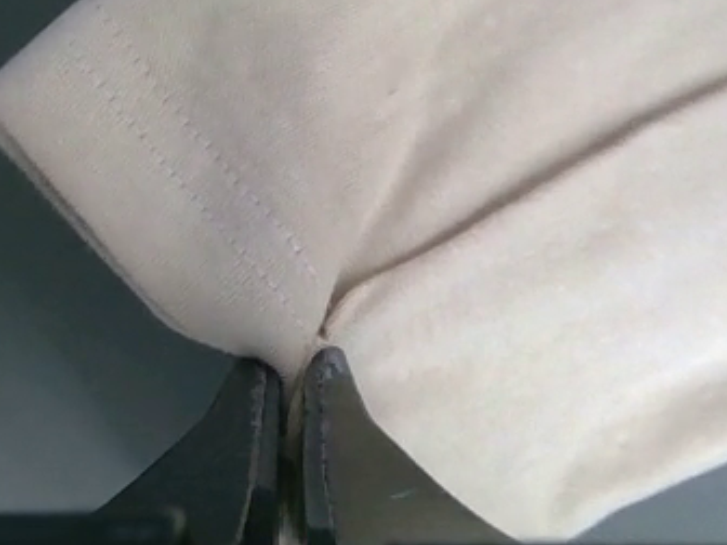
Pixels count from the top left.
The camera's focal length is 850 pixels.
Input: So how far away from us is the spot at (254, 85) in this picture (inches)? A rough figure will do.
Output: 6 in
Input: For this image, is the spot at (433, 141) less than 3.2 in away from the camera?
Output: No
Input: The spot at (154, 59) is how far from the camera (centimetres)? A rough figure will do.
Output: 15 cm
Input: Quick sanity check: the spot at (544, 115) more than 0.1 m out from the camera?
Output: Yes
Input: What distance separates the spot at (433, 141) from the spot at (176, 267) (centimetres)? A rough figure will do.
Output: 7 cm
